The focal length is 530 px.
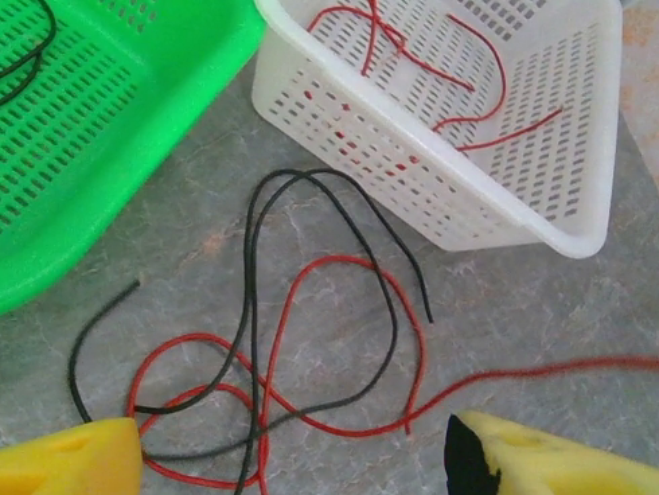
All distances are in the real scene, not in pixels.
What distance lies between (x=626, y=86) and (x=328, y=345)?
2.051 ft

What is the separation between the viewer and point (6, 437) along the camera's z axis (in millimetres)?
226

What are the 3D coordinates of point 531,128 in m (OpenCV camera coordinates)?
(0.167, -0.099, 0.453)

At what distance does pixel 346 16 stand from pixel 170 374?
0.34 metres

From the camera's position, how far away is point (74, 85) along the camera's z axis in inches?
11.92

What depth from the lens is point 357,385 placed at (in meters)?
0.33

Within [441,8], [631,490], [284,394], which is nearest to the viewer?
[631,490]

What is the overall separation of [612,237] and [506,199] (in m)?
0.31

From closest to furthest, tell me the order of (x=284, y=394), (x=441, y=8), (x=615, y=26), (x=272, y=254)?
1. (x=284, y=394)
2. (x=272, y=254)
3. (x=615, y=26)
4. (x=441, y=8)

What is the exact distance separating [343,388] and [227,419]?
7.8 centimetres

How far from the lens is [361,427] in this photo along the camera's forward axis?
324 millimetres

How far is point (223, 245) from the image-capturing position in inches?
12.62

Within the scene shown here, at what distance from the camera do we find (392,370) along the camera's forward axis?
1.152 ft

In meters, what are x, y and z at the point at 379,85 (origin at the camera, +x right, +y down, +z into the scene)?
(0.041, -0.135, 0.445)

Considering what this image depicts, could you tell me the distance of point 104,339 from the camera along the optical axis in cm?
26.4

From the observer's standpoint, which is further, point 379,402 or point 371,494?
point 379,402

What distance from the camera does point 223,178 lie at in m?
0.34

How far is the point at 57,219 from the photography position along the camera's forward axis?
182mm

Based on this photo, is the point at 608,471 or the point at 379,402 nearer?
the point at 608,471

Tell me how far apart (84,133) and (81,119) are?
0.01 metres

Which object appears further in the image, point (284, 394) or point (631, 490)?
point (284, 394)

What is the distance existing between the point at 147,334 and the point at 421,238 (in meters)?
0.22

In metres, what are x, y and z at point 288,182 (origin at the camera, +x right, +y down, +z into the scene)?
(-0.029, -0.045, 0.361)
